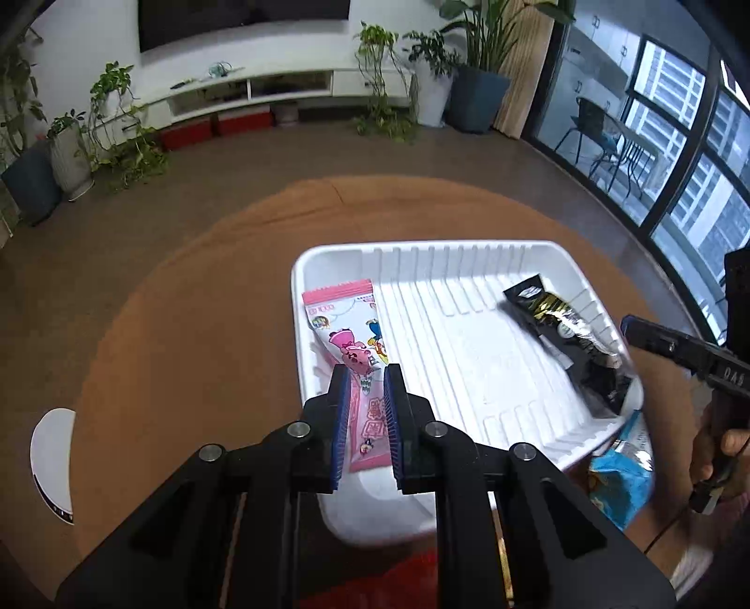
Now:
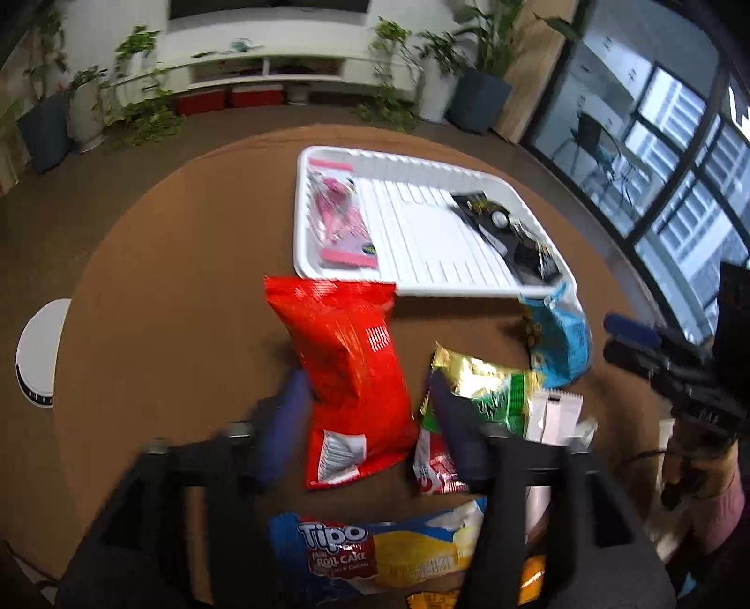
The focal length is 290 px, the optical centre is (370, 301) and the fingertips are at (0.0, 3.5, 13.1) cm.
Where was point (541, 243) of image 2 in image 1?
[614, 357]
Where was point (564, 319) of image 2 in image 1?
[633, 480]
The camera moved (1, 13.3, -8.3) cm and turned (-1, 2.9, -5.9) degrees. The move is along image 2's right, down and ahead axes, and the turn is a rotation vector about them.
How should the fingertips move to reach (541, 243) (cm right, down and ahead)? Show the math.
Match in image 1: (614, 357)
Lens distortion: too large to triangulate
Depth ≈ 28.5 cm
Right of the camera ≈ 19.5 cm
Down from the camera ≈ -6.6 cm
Offset = (right, down, depth) - fingertips = (19.5, -6.6, 28.5) - (0.0, 3.5, 13.1) = (19.5, -10.1, 15.4) cm
Between the fingers? no
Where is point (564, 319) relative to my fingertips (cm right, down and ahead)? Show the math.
Match in image 1: (633, 480)
Lens distortion: too large to triangulate
Depth ≈ 19.7 cm
Right of the camera ≈ 15.8 cm
Down from the camera ≈ 1.5 cm
Offset = (right, down, depth) - fingertips = (15.8, 1.5, 19.7) - (0.0, 3.5, 13.1) = (15.8, -2.0, 6.6) cm
Between the fingers? no
